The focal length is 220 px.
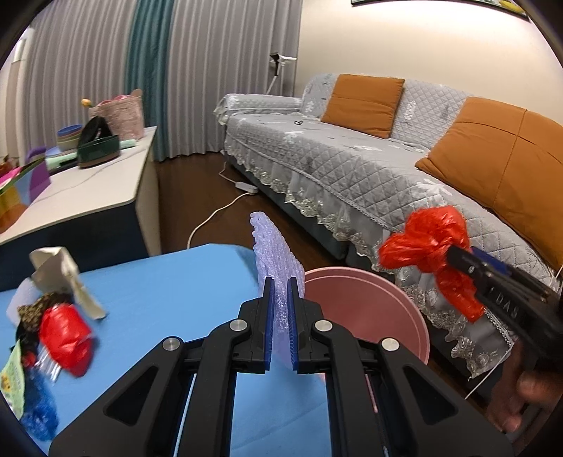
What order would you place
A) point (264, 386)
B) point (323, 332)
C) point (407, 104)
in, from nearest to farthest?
point (323, 332) < point (264, 386) < point (407, 104)

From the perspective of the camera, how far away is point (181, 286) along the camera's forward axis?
256 mm

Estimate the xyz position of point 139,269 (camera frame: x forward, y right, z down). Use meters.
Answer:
(0.266, -0.210, 0.059)

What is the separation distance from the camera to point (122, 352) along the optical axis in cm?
16.0

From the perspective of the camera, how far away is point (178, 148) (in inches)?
72.24

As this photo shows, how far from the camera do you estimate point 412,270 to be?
45.5 centimetres

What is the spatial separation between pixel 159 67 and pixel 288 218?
1.767 m

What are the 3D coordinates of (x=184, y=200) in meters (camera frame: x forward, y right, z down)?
(1.132, -0.549, -0.165)

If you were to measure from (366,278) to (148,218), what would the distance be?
43.2 centimetres

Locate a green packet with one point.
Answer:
[12,379]

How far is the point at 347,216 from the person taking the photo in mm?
619

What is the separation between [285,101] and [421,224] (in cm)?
176.2

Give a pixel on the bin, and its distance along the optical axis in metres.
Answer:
(404, 309), 0.304 metres

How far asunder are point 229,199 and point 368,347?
3.830 ft

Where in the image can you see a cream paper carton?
[59, 266]

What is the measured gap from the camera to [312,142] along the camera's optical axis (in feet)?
2.277

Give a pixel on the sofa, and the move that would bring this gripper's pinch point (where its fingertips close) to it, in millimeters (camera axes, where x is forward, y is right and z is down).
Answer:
(352,165), offset (434, 196, -214)

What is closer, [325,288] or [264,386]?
[264,386]

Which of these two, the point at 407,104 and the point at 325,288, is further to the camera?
the point at 407,104

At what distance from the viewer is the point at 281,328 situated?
12.7cm

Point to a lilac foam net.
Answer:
(276, 253)

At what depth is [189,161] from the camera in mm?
1770
